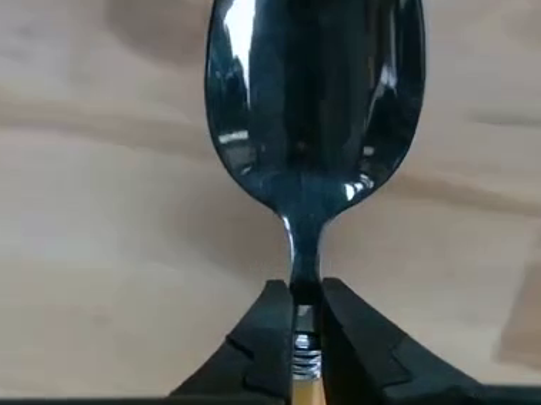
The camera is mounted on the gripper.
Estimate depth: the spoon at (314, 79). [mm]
98 mm.
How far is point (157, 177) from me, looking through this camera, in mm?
126 mm.
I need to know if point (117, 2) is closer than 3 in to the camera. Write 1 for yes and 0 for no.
0
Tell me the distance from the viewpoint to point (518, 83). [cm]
11 cm.
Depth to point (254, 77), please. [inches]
4 in.
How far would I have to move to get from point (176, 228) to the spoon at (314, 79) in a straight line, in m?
0.06 m.
